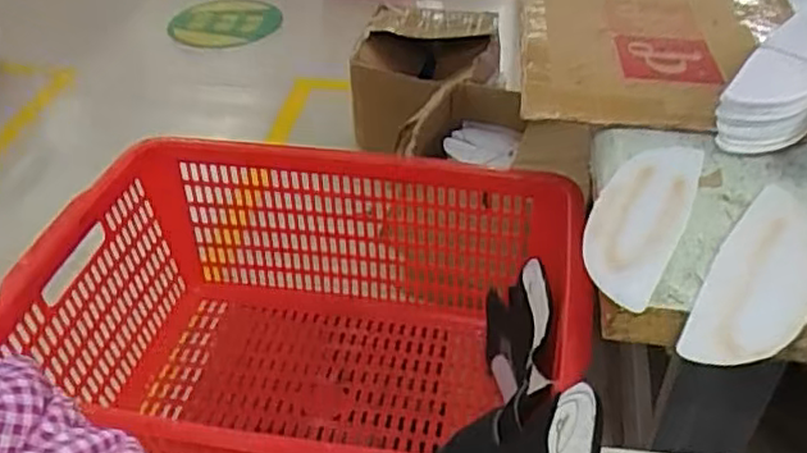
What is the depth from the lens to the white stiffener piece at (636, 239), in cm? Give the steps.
Opposite edges: (687, 146), (611, 301)
True size parallel to the image plane ≈ 14.1 cm
Apparent size = √((687 − 611)² + (301 − 146)²) = 173 px
Focal length ≈ 740 px
Distance = focal length × true size ÷ apparent size = 740 × 14.1 ÷ 173 = 60.3 cm
